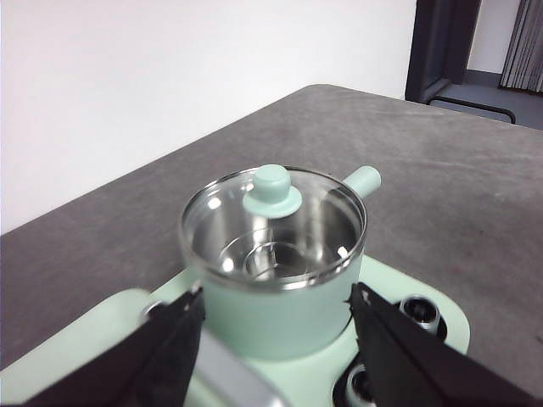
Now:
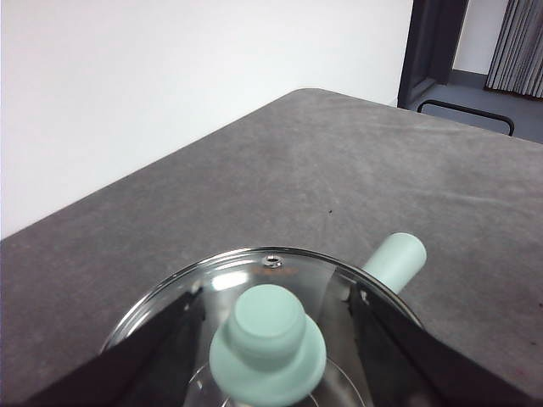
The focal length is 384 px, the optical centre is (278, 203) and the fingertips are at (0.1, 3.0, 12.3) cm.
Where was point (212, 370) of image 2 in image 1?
[243, 206]
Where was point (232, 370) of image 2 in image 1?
[253, 204]
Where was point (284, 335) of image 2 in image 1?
[279, 180]
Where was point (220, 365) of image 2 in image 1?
[247, 203]
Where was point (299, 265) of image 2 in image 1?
[295, 177]
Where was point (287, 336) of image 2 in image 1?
[280, 180]
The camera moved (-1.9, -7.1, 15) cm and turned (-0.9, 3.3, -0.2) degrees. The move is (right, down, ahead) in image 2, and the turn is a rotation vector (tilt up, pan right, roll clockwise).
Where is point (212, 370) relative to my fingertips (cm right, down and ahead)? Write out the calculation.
Same point in image 1: (243, 206)
Lens distortion: small
Without the rotation = (243, 206) rotated by (0.9, -3.3, 0.2) degrees = (221, 200)
Parallax in y = 200 - 370 = -170 px
Pixels from centre = 200 - 203 = -3 px
Depth = (focal length · move down - pixels from centre · move ahead) / parallax = (384 · (-7.1) - (-3) · 15) / (-170) = (-2726.4 - (-45)) / (-170) = -2681.4 / (-170) = 15.8 cm
Right of the camera = (x - centre x) · depth / focal length = (212 - 278) · 15.8 / 384 = -2.7 cm
Down from the camera = (y - centre y) · depth / focal length = (370 - 203) · 15.8 / 384 = 6.9 cm
From the fingertips = (right, down, depth) - fingertips = (-2.7, 6.9, 15.8) - (0.1, 3.0, 12.3) = (-2.8, 3.9, 3.5) cm
Between the fingers? no
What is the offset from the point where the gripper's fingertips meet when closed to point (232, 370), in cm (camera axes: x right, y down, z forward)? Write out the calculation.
Same point in image 1: (253, 204)
Lens distortion: small
Without the rotation = (253, 204) rotated by (0.9, -3.3, 0.2) degrees = (231, 198)
Parallax in y = 198 - 370 = -172 px
Pixels from centre = 198 - 203 = -5 px
Depth = (focal length · move down - pixels from centre · move ahead) / parallax = (384 · (-7.1) - (-5) · 15) / (-172) = (-2726.4 - (-75)) / (-172) = -2651.4 / (-172) = 15.4 cm
Right of the camera = (x - centre x) · depth / focal length = (232 - 278) · 15.4 / 384 = -1.8 cm
Down from the camera = (y - centre y) · depth / focal length = (370 - 203) · 15.4 / 384 = 6.7 cm
From the fingertips = (right, down, depth) - fingertips = (-1.8, 6.7, 15.4) - (0.1, 3.0, 12.3) = (-1.9, 3.7, 3.1) cm
Between the fingers? no
